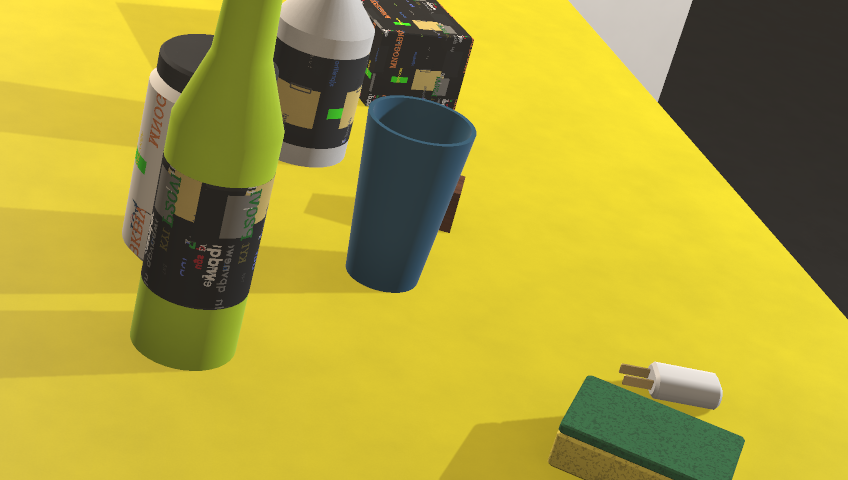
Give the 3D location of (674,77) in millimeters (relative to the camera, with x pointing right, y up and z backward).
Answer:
(550, 357, -3458)

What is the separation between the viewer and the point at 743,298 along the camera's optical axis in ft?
3.63

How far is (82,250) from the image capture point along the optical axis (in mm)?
946

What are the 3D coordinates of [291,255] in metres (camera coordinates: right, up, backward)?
(-0.084, -0.010, -1.002)

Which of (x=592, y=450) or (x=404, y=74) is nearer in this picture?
(x=592, y=450)

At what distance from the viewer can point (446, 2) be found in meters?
1.50

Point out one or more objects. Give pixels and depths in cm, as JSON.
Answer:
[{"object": "plug", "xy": [675, 384], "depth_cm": 94.9}, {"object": "box", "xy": [415, 52], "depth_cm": 123.0}]

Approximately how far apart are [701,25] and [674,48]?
708 millimetres

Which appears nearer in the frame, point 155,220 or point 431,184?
point 155,220

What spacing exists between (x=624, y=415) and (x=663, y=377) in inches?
3.21

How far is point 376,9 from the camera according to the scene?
4.095 ft

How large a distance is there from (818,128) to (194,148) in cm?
277.7

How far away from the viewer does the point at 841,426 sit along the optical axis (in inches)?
38.71

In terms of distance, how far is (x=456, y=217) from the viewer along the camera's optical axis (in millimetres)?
1107

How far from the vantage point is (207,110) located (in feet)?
2.62

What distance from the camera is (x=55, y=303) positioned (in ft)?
2.92

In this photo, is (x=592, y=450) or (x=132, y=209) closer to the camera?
(x=592, y=450)

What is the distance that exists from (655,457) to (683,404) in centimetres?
11.9
